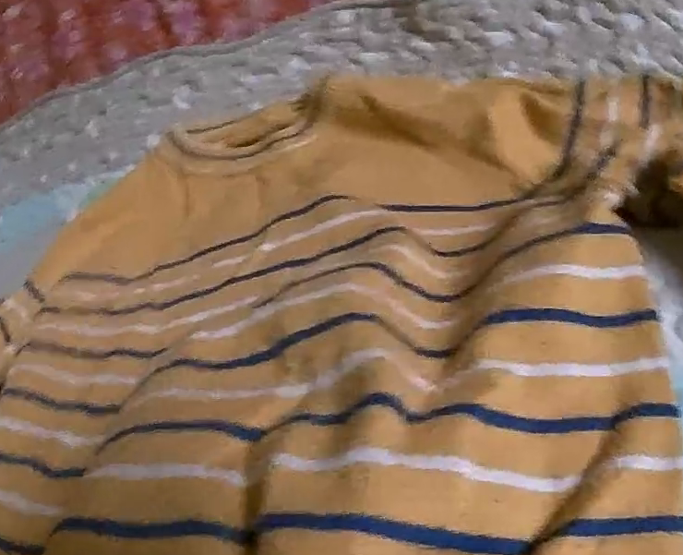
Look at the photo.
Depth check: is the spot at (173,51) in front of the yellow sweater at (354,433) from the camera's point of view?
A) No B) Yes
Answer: A)
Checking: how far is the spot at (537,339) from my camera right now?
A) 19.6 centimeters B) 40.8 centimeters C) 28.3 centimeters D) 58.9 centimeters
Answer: A)
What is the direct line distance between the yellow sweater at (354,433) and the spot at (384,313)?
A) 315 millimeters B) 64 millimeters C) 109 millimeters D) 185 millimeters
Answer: B)
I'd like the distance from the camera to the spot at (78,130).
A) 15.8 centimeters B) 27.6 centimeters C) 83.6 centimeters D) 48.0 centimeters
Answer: D)
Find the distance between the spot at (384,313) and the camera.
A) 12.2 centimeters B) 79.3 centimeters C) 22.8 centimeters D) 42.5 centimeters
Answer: C)
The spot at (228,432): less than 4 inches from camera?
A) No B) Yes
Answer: A)
